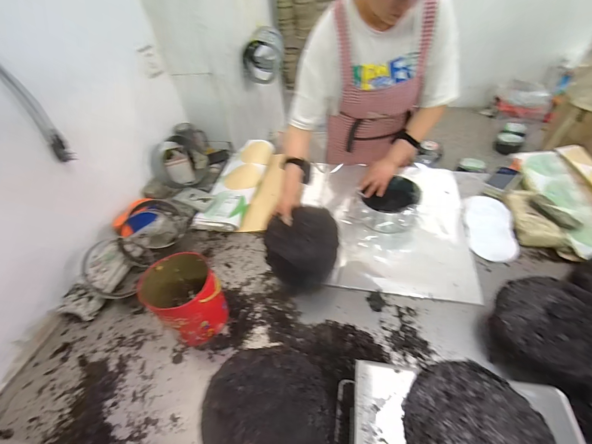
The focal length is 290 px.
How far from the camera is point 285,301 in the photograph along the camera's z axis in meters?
0.819

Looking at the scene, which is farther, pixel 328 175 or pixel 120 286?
pixel 328 175

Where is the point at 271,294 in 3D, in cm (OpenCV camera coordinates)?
(-7.1, 21.3, 83.6)

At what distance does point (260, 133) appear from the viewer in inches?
66.81

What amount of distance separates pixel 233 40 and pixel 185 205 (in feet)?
2.471

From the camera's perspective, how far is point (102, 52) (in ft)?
2.900

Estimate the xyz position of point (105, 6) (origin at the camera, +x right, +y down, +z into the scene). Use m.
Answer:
(-0.590, -0.668, 0.886)

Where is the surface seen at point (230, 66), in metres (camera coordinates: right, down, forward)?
(-0.282, -0.665, 1.220)

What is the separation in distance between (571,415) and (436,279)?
400 millimetres

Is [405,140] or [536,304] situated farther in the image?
[405,140]

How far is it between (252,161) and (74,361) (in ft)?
2.778

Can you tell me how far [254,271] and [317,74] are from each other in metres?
0.616

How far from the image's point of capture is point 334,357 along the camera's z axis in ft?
2.167

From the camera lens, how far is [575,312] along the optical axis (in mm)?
592

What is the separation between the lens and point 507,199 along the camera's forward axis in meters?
0.932

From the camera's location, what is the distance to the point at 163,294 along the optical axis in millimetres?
745

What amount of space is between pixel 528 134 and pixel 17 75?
9.439 ft

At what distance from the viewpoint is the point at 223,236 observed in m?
1.013

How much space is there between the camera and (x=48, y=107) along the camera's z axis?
0.731m

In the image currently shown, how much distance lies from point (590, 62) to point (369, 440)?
1.578 metres

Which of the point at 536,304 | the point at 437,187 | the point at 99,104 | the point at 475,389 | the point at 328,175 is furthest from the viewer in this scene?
the point at 328,175

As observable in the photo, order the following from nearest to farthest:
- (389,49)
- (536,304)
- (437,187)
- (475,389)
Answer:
(475,389)
(536,304)
(389,49)
(437,187)

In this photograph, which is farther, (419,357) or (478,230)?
(478,230)
